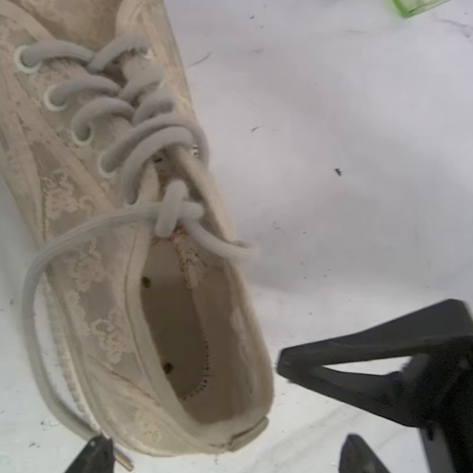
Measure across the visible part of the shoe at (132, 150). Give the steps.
Actual size ≈ 7.6 cm
Edges: (9, 190), (201, 129)
Size in the image = √((201 − 9)² + (190 − 129)²) = 201 px
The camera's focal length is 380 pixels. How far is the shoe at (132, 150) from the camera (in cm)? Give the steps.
Depth = focal length × actual size ÷ size in the image = 380 × 7.6 ÷ 201 = 14.4 cm
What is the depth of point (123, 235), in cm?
12.9
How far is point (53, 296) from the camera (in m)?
0.148
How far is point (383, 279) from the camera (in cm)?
32.0
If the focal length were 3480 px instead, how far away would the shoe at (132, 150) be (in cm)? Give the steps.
Depth = focal length × actual size ÷ size in the image = 3480 × 7.6 ÷ 201 = 131.6 cm
